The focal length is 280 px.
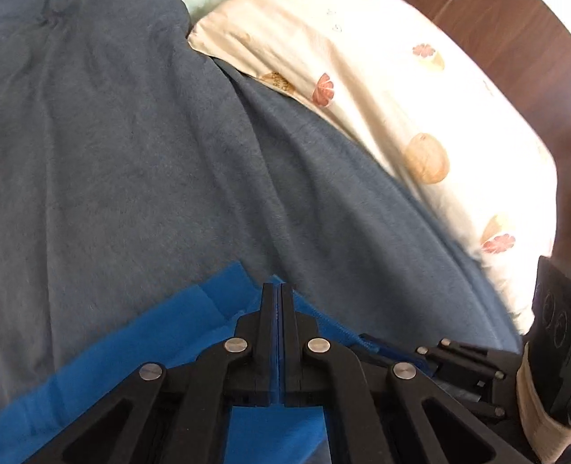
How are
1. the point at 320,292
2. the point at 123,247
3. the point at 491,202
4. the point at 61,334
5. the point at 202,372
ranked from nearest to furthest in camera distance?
the point at 202,372 < the point at 61,334 < the point at 123,247 < the point at 320,292 < the point at 491,202

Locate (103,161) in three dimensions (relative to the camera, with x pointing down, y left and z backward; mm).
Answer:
(-60, 155, -193)

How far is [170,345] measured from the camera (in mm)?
157

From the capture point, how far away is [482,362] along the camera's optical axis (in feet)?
0.446

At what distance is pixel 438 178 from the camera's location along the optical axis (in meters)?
0.250

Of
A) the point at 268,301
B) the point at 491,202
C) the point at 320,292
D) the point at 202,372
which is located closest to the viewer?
the point at 202,372

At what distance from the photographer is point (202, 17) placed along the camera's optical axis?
10.96 inches

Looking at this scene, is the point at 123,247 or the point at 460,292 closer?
the point at 123,247

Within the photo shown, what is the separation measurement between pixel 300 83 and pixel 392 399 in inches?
11.67

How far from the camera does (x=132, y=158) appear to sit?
0.207 metres

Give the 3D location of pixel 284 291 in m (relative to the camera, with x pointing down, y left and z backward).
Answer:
(0.024, 0.000, -0.111)

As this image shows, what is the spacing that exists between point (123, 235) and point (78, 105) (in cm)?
15.6

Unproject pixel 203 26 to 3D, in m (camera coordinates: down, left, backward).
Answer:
(-0.264, 0.104, -0.271)

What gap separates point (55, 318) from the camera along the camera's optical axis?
13.1cm

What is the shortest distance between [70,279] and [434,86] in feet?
1.275

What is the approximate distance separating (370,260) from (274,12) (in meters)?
0.298

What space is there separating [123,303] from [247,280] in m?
0.093

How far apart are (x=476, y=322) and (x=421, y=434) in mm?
218

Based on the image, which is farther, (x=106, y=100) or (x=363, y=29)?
(x=363, y=29)

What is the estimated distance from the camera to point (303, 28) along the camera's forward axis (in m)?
0.252

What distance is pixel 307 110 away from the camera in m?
0.285

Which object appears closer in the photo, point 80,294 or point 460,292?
point 80,294

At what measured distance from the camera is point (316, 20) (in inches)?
9.80
